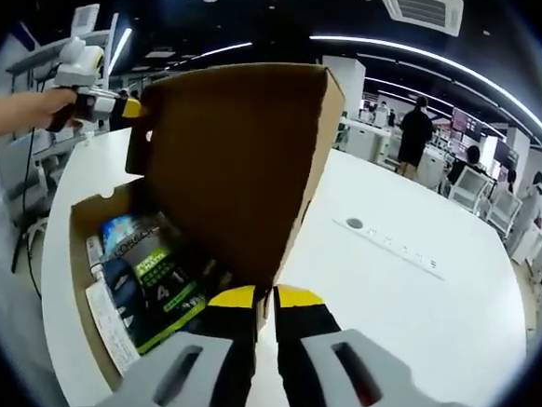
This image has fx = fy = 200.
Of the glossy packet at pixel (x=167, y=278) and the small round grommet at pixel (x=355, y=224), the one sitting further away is the small round grommet.
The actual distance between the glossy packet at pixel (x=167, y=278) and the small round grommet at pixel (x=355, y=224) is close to 14.6 in.
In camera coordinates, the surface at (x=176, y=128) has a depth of 8.2 in.
